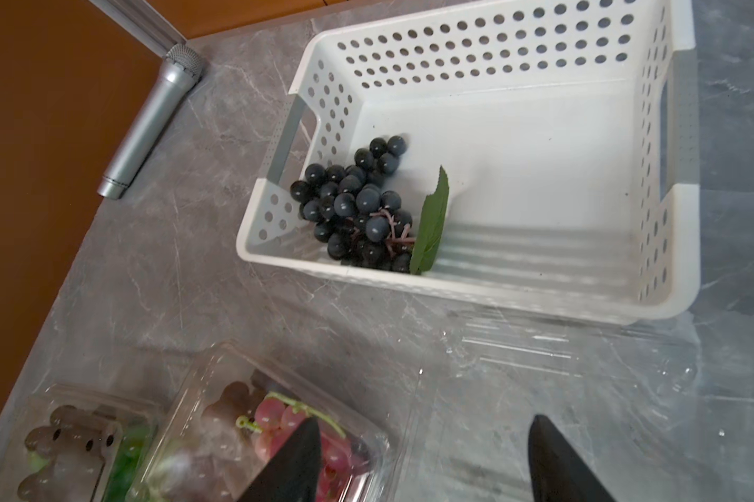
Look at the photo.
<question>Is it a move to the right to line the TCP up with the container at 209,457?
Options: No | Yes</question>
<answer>No</answer>
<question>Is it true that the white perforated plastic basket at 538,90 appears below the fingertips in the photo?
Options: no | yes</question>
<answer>no</answer>
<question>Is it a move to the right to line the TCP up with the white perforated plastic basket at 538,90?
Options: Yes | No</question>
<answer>Yes</answer>
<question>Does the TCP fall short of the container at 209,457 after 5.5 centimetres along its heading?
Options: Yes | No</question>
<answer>Yes</answer>
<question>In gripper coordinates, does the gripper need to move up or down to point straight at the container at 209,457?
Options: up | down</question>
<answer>down</answer>
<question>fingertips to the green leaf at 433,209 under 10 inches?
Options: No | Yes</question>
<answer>Yes</answer>
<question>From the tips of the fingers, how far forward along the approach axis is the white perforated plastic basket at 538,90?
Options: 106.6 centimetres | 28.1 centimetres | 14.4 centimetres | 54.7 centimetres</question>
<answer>28.1 centimetres</answer>
